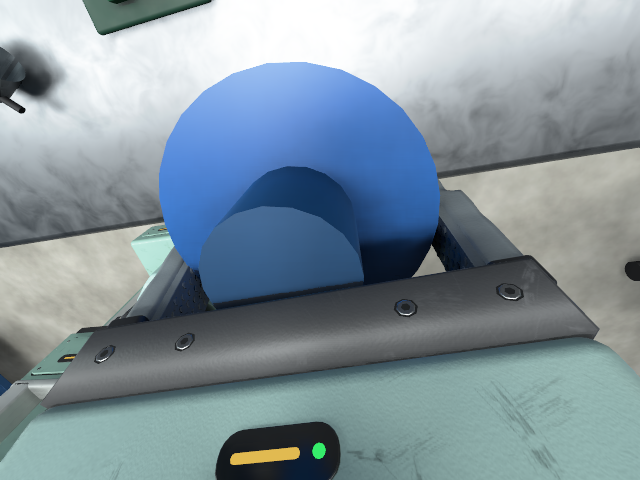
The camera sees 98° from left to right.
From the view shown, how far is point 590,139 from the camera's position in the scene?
43.9 cm

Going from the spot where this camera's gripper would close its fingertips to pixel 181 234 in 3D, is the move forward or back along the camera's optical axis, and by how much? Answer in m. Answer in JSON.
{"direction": "back", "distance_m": 0.045}

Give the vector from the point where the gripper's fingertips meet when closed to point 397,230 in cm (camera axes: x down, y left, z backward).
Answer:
(1.5, -3.1, 5.0)

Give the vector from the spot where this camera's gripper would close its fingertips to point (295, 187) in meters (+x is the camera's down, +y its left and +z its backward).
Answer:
(0.005, 0.003, 0.078)

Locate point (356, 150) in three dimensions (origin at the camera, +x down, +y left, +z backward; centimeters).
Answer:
(-2.8, -1.2, -8.9)

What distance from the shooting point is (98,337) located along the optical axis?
72 millimetres

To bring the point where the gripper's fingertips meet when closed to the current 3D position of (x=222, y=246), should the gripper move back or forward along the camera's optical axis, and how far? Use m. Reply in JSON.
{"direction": "back", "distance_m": 0.085}

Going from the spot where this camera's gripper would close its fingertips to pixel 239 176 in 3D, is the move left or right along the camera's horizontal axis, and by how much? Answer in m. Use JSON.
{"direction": "left", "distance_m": 0.024}

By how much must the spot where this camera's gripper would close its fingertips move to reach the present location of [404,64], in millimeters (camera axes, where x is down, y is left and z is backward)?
(-241, -128, -262)

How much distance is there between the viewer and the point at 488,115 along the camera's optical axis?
17.16 inches

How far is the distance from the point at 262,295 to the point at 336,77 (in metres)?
0.064

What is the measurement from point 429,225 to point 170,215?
0.309 feet

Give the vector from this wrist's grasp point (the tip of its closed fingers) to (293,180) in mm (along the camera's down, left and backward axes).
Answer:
(2, 4, 73)

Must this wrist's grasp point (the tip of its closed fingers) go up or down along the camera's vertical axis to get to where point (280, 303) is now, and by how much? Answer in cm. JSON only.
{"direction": "down", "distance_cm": 3.4}

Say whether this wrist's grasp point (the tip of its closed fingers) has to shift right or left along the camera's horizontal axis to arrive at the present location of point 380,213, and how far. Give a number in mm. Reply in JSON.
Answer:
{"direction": "right", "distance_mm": 24}

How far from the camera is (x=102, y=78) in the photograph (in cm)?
46.3

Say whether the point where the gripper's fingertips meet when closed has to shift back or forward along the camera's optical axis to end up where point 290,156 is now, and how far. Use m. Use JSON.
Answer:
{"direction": "back", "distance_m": 0.061}

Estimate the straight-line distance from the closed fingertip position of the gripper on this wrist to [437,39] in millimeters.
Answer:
398

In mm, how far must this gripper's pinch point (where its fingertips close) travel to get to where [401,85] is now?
373

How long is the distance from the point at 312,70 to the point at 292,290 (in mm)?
61
